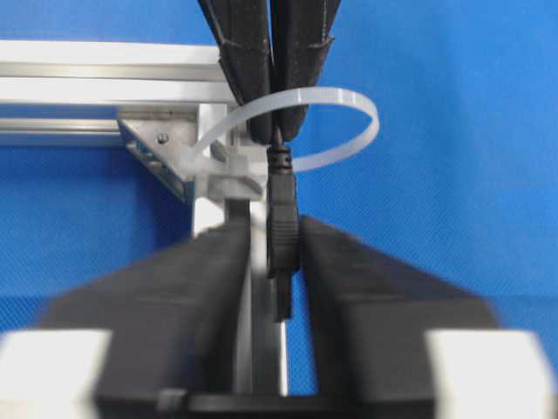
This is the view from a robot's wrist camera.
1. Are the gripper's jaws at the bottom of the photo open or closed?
They appear closed, or nearly so
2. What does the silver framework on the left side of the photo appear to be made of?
The silver framework appears to be made of metal.
3. camera to the surface at <17, 206> longer than camera to the surface at <453, 120>? (yes/no)
No
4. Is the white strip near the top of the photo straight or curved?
Curved into a loop
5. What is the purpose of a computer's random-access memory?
Random-access memory temporarily holds the data and programs that a computer is actively using.
6. What's the distance from my viewpoint to the surface at <154, 66>? Report lengths in m. Round it. Tell me briefly.
Close to 0.21 m.
